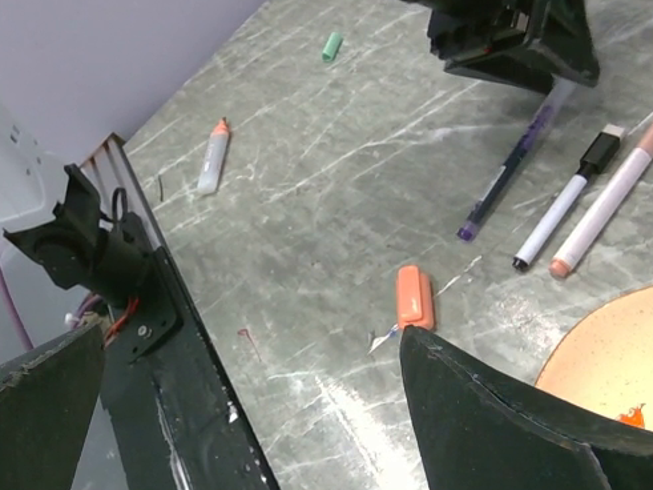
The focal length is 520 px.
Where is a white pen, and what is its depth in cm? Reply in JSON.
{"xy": [605, 145], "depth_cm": 33.0}
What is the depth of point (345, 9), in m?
0.580
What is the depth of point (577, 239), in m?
0.317
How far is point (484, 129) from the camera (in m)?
0.404
